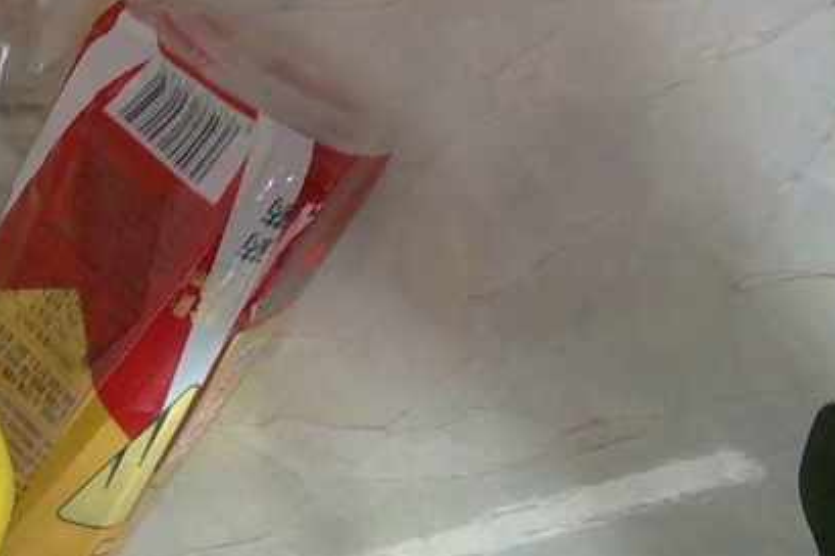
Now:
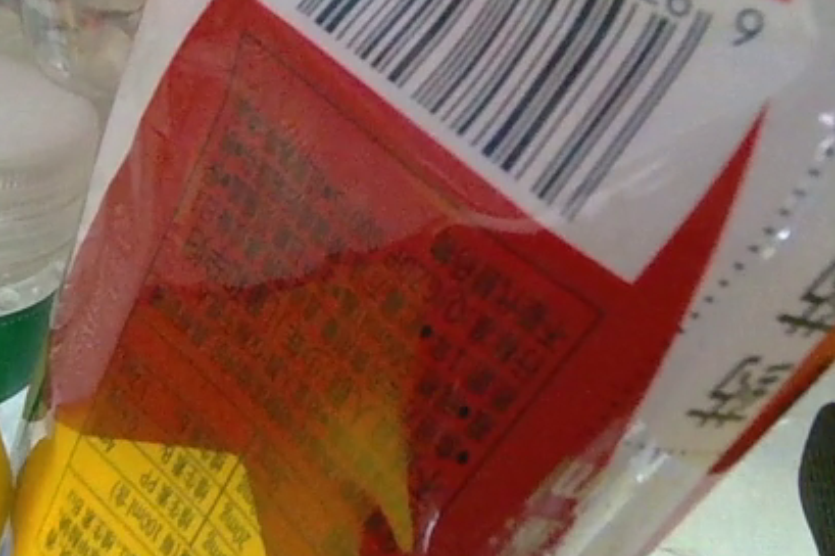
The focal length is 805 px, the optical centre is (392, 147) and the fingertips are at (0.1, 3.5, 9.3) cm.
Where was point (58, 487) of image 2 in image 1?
out of view
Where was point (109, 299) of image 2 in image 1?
[23, 228]
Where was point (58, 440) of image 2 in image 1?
out of view
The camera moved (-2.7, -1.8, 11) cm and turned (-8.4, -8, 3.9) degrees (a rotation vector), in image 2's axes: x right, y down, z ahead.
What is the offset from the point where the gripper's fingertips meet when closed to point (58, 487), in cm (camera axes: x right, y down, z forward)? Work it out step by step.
Same point in image 1: out of view, so can't triangulate
Estimated depth ~ 8.1 cm
Right of the camera = (x - centre x) * depth / focal length = (58 - 392) * 8.1 / 805 = -3.4 cm
Down from the camera = (y - centre y) * depth / focal length = (487 - 147) * 8.1 / 805 = 3.4 cm
Offset = (right, down, depth) - fingertips = (-3.4, 3.4, 8.1) - (0.1, 3.5, 9.3) = (-3.5, -0.1, -1.2) cm
Between the fingers? maybe
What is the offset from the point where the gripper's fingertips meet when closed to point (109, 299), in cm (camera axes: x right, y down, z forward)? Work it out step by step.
Same point in image 1: (23, 228)
Lens distortion: small
Corrected for the turn = (23, 228) rotated by (8.4, 8, -3.9) degrees = (155, 128)
Parallax in y = 128 - 299 = -171 px
Pixels from centre = 128 - 147 = -19 px
Depth = (focal length * move down - pixels from centre * move ahead) / parallax = (805 * (-1.8) - (-19) * 11) / (-171) = (-1449 - (-209)) / (-171) = -1240 / (-171) = 7.3 cm
Right of the camera = (x - centre x) * depth / focal length = (109 - 392) * 7.3 / 805 = -2.6 cm
Down from the camera = (y - centre y) * depth / focal length = (299 - 147) * 7.3 / 805 = 1.4 cm
Offset = (right, down, depth) - fingertips = (-2.6, 1.4, 7.3) - (0.1, 3.5, 9.3) = (-2.7, -2.1, -2.0) cm
Between the fingers? no
